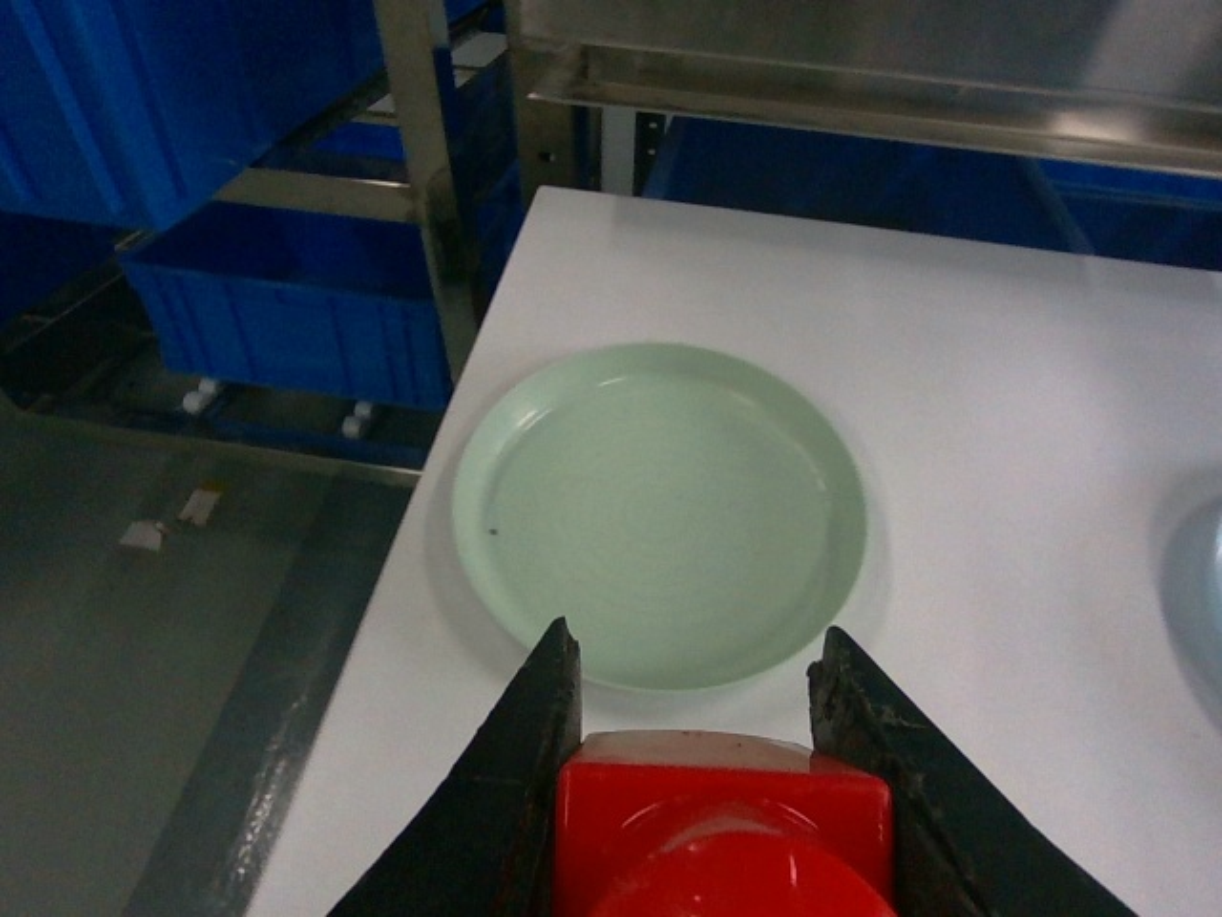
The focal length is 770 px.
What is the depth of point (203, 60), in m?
0.520
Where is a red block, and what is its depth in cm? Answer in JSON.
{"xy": [724, 843], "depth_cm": 6.4}
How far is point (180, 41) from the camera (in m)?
0.495
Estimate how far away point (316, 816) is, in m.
0.271
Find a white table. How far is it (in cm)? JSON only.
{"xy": [995, 421], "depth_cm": 39.1}
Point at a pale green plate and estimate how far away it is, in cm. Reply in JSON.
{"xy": [659, 514], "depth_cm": 34.6}
